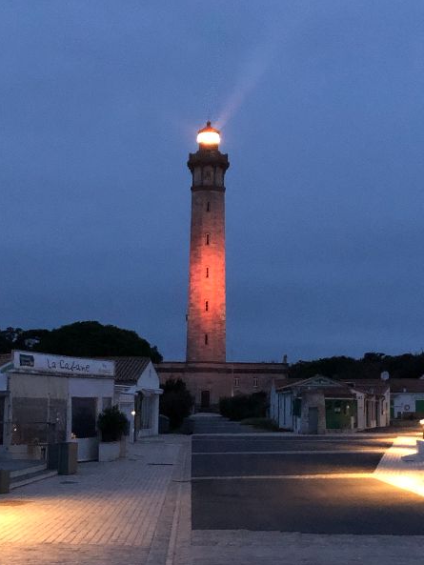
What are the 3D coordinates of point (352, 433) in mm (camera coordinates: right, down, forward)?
(8632, 9341, 49249)

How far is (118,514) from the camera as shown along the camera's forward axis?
1346 cm

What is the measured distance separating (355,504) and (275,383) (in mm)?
49809

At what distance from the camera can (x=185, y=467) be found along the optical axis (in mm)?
24418

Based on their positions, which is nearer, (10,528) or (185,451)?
(10,528)

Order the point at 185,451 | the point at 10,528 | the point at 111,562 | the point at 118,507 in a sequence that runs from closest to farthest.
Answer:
1. the point at 111,562
2. the point at 10,528
3. the point at 118,507
4. the point at 185,451

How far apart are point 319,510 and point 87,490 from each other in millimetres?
5543

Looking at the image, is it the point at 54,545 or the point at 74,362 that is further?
the point at 74,362

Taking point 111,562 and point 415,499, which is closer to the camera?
point 111,562

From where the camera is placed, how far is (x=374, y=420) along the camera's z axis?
58.7 metres

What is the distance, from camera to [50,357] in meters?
24.2

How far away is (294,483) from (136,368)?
2477 cm

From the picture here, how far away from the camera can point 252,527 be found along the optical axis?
39.7 feet

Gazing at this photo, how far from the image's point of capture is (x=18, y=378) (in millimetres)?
23026

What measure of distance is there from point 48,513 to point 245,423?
53552 mm

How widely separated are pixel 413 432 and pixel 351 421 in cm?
399

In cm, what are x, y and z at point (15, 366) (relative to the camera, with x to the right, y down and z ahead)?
(-556, 238, 2262)

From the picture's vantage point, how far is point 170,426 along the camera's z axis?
169ft

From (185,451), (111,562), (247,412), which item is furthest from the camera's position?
(247,412)

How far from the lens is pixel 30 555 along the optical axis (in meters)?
9.58

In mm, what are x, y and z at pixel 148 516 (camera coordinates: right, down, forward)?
(-1067, 3917, 13348)

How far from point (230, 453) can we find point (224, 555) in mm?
21906

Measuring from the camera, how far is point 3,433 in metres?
22.5
